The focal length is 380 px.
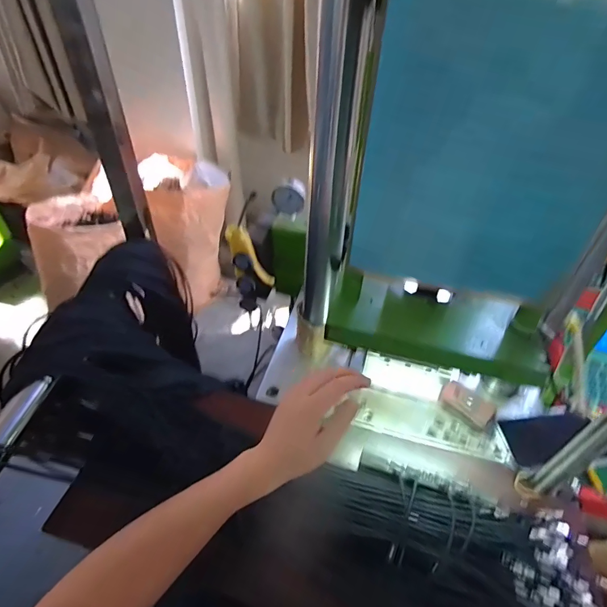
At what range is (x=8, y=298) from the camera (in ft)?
7.046

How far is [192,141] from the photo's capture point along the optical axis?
70.35 inches

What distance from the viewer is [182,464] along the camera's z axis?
62.5 cm

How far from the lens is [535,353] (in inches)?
17.52

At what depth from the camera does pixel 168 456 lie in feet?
2.015

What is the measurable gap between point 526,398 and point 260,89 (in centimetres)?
198.3

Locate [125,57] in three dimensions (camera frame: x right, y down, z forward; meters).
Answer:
(-0.692, -0.964, 1.417)

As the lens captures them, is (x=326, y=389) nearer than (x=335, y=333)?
Yes

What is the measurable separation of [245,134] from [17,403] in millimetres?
2049

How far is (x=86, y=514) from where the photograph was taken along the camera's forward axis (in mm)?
540

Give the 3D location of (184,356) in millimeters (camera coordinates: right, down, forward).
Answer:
(-250, 107, 825)

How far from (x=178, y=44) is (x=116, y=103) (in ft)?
4.155

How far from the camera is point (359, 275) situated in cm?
46.3

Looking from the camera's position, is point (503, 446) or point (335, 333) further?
point (503, 446)

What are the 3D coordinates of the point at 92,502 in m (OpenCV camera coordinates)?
(-0.280, 0.262, 0.545)

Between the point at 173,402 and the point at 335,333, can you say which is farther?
the point at 173,402

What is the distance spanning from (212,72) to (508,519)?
6.176 ft

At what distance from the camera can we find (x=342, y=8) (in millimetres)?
336

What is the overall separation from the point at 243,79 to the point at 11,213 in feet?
4.876

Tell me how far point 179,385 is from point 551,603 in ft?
1.758

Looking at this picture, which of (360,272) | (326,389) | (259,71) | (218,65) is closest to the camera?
(326,389)

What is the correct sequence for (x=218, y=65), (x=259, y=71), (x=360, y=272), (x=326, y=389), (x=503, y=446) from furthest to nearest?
(x=259, y=71)
(x=218, y=65)
(x=503, y=446)
(x=360, y=272)
(x=326, y=389)

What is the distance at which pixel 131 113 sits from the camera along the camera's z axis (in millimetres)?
1526
